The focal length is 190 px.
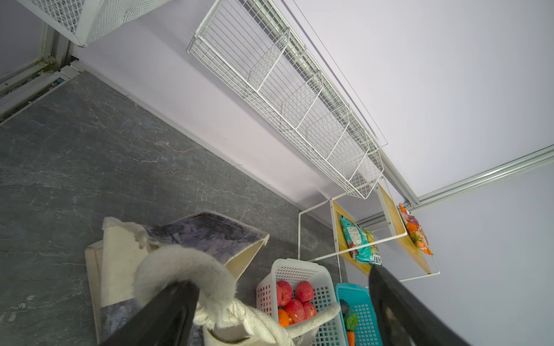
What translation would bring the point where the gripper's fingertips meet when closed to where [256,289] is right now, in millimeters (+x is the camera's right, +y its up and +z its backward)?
(-64, -246, -423)

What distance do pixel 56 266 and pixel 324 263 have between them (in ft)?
2.543

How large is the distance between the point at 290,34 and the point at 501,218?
3.038ft

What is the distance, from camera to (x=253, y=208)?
0.651 meters

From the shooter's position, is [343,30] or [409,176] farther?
[409,176]

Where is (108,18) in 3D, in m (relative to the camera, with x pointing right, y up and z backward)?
(-0.166, 0.137, -0.187)

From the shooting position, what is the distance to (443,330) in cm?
6.1

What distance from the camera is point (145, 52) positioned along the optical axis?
0.456 m

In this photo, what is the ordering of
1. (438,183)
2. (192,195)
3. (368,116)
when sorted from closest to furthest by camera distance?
(192,195) < (368,116) < (438,183)

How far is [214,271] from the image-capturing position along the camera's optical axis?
0.091 metres

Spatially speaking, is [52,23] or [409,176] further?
[409,176]

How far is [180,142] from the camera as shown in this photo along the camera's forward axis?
55.5 cm

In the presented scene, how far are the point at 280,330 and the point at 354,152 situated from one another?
1.859 feet

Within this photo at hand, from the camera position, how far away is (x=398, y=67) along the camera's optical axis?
45.5 centimetres

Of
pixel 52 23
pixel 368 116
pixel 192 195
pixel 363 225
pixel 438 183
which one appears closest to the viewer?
pixel 52 23

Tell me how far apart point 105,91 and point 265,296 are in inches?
23.15

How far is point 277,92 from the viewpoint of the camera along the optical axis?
51.8 cm

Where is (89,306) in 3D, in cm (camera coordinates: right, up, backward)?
(-29.2, -19.4, -29.6)

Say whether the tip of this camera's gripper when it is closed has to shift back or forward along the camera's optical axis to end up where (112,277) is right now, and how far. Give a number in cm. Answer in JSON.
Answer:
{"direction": "forward", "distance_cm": 13.6}

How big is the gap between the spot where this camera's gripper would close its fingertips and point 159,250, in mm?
56

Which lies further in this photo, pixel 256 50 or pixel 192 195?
pixel 192 195

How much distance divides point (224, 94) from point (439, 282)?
98.1 centimetres

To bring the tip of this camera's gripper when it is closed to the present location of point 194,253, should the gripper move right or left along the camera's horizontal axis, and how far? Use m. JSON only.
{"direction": "left", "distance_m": 0.038}

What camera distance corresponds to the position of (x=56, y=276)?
28.6 cm

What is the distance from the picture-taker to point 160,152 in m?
0.494

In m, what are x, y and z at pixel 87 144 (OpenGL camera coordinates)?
(-0.386, 0.049, -0.388)

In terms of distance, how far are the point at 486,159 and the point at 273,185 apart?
78.8cm
